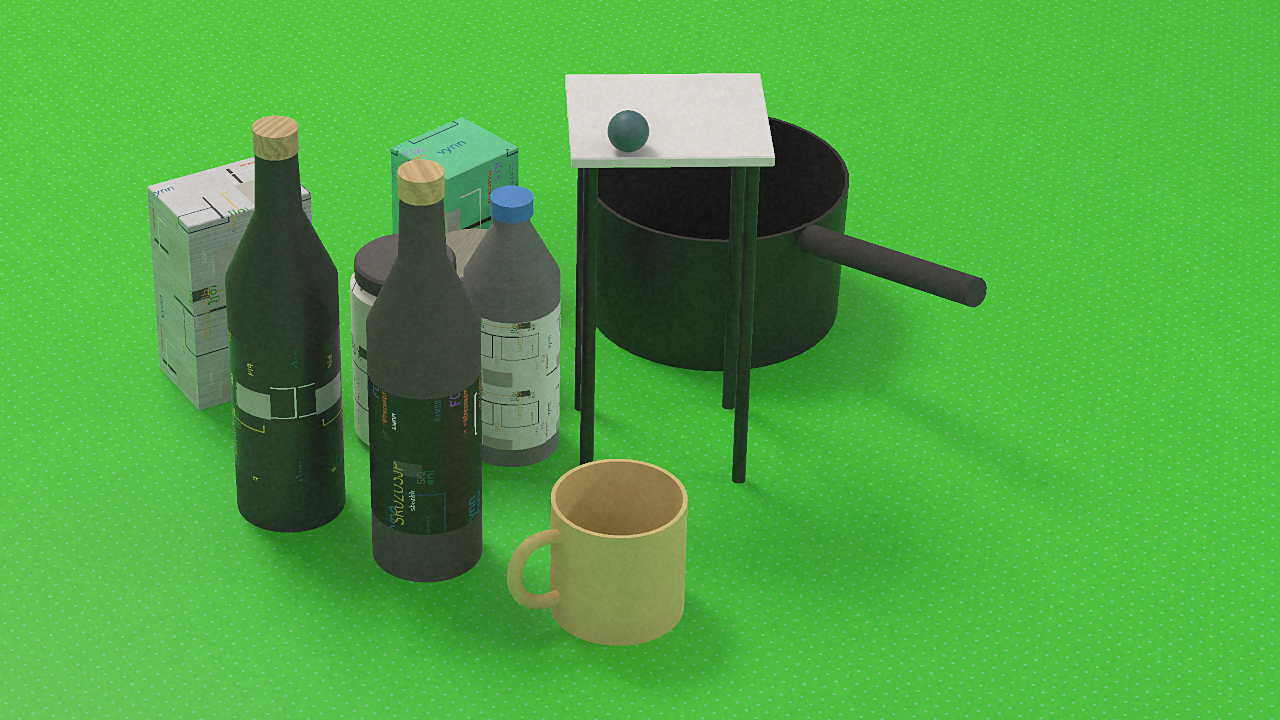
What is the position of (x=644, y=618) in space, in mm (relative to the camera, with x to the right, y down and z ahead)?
(3, 171, 2230)

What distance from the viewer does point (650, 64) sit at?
9.602 feet

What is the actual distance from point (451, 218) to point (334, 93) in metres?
0.379

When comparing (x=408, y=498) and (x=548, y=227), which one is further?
(x=548, y=227)

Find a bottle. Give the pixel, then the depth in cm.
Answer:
(284,351), 225.5 cm

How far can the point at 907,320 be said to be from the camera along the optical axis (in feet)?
8.482

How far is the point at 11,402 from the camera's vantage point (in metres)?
2.466

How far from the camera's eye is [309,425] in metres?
2.293

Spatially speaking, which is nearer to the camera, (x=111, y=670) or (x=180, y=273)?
(x=111, y=670)

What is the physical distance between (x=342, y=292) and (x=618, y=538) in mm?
496

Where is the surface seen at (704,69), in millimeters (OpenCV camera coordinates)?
(56, -252, 2921)

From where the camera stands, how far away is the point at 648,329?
8.252 ft

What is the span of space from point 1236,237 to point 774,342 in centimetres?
42.8

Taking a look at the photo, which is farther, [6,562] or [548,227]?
[548,227]

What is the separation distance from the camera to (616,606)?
222.0cm

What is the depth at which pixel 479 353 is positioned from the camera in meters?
2.227

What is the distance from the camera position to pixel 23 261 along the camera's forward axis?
263.1 cm

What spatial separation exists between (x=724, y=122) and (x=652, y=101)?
5.6cm
